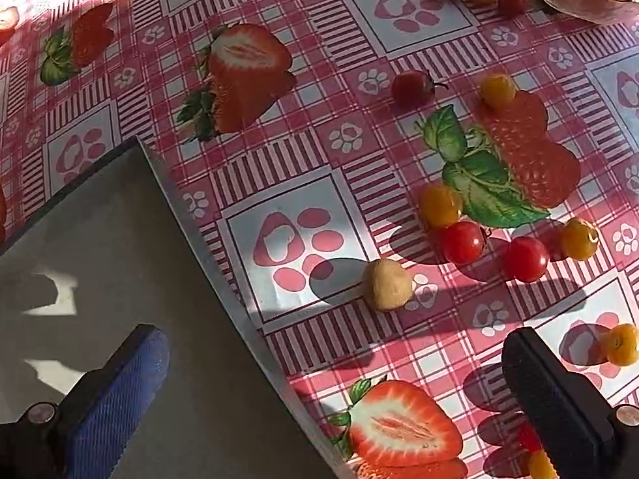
width of the tan fruit at pixel (388,283)? Answer: 2.4 cm
Estimate, in the real 3D scene, the distance from the tan fruit at pixel (388,283) to the red tomato at pixel (525,260). Answer: 7.1 cm
i need the depth for the tan fruit at pixel (388,283) Answer: 18.6 cm
Could you estimate how far the red tomato at pixel (525,260) is from the camera? Answer: 18.4 cm
